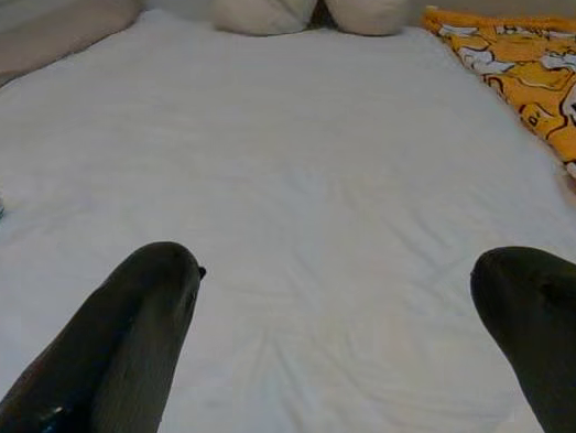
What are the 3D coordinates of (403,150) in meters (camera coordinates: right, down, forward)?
(0.141, -0.080, 0.540)

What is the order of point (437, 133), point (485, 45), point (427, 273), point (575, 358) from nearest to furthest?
1. point (575, 358)
2. point (427, 273)
3. point (437, 133)
4. point (485, 45)

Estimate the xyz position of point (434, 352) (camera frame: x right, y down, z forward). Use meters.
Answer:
(0.097, 0.089, 0.288)

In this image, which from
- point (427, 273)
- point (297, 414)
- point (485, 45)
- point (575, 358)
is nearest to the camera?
point (575, 358)

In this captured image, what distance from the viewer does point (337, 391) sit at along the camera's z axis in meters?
0.265

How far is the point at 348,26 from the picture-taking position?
1006 mm

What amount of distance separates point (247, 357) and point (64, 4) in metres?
0.877

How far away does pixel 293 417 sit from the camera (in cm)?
25.3

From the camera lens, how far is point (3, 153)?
1.701 ft

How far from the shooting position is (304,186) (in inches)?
18.31

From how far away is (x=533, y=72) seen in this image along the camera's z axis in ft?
2.491

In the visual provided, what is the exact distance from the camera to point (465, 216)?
1.373 ft

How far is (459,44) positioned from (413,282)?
2.432ft

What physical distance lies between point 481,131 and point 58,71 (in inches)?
27.26

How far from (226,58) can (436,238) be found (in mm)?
602

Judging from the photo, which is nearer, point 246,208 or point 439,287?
point 439,287

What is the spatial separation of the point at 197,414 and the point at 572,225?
36.5 cm

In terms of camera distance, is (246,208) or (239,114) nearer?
(246,208)

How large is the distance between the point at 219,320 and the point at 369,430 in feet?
0.402

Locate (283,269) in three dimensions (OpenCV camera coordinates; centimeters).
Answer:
(-0.3, 4.2, 35.5)

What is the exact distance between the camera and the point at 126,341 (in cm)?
6.6

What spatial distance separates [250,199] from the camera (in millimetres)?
441

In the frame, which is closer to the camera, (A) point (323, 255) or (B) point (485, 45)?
(A) point (323, 255)
